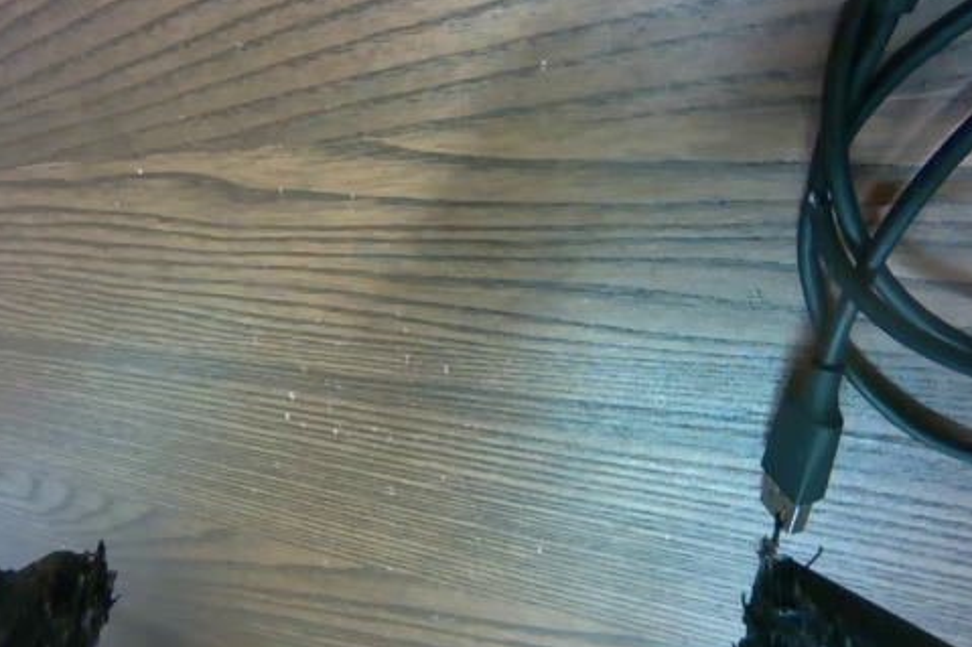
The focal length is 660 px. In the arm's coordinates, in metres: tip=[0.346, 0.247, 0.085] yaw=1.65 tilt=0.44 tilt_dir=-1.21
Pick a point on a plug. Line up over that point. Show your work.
Plug: at (800, 449)
Where the gripper would land: (583, 314)
Offset right in the picture ≈ 0.054 m
Offset up in the picture ≈ -0.016 m
Picture right, in the arm's axes = (cos(yaw), sin(yaw)) = (cos(1.65), sin(1.65)) = (-0.079, 0.997)
Picture up, in the arm's axes = (-sin(yaw), cos(yaw)) = (-0.997, -0.079)
Move = offset right * picture right + offset up * picture up = 0.054 * (-0.079, 0.997) + (-0.016) * (-0.997, -0.079) = (0.012, 0.055) m
Goal = tip + move = (0.346, 0.247) + (0.012, 0.055) = (0.358, 0.302) m
Length of the move = sqrt(0.012^2 + 0.055^2) = 0.056 m
Lined up to begin with (within 0.02 m)? 0.056 >= 0.02, so no
